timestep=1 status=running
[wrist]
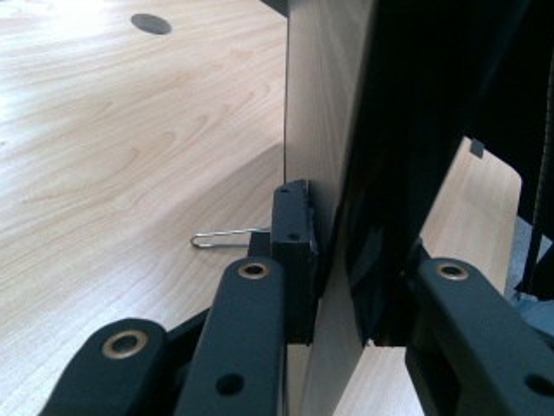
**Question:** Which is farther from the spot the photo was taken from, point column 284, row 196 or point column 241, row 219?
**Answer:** point column 241, row 219

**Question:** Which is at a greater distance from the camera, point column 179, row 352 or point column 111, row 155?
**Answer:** point column 111, row 155

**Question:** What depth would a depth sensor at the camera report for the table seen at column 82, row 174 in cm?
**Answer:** 29.4

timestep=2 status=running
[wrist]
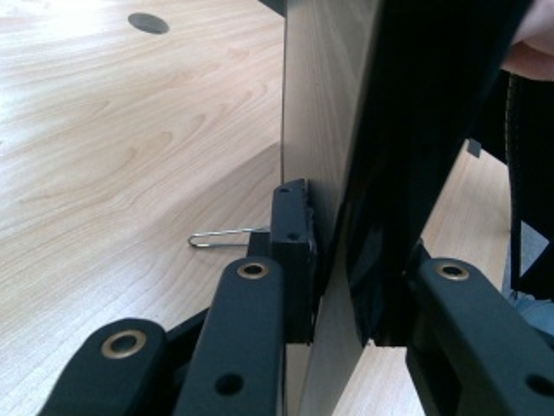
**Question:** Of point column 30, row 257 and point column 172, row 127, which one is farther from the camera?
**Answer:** point column 172, row 127

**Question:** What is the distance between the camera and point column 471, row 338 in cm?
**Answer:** 5.6

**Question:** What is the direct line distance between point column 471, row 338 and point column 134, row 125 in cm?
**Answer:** 34.5

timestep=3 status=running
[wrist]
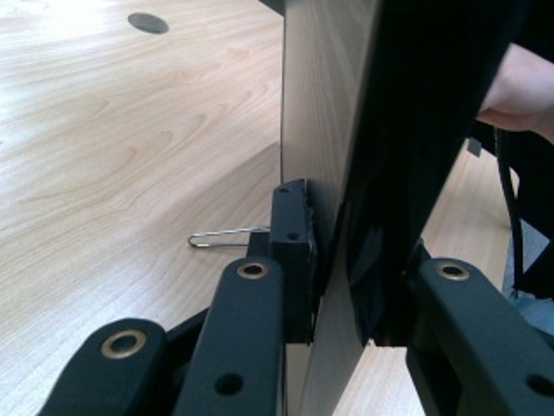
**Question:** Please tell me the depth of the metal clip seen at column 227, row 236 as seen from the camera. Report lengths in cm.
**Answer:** 30.2

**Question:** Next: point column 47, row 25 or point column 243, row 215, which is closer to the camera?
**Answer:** point column 243, row 215

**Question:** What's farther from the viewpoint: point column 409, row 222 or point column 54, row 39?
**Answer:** point column 54, row 39

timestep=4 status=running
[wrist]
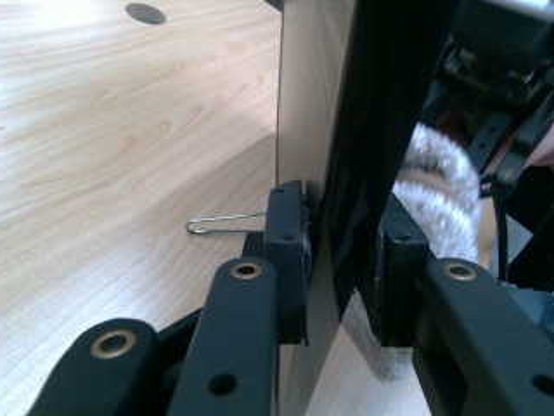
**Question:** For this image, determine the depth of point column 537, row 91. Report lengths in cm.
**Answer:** 17.1

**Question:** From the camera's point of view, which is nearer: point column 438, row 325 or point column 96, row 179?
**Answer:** point column 438, row 325

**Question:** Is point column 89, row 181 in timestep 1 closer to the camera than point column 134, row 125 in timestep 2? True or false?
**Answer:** True.

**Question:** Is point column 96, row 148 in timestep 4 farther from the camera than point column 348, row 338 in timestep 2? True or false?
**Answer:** True.

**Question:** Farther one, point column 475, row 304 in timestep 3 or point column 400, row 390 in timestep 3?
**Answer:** point column 400, row 390 in timestep 3

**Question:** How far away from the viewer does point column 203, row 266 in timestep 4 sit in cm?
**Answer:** 28.0

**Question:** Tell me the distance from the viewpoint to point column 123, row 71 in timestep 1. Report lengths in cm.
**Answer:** 39.4

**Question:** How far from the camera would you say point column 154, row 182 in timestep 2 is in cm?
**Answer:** 31.2

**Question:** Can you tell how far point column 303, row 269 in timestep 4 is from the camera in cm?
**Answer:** 8.2

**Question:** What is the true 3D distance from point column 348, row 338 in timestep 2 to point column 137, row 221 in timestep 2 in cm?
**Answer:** 23.1

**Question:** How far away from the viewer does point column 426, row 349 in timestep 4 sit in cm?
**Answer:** 7.5

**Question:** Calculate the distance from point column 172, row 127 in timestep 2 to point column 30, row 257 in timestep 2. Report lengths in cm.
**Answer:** 17.3

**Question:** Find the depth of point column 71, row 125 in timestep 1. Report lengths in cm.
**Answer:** 32.3

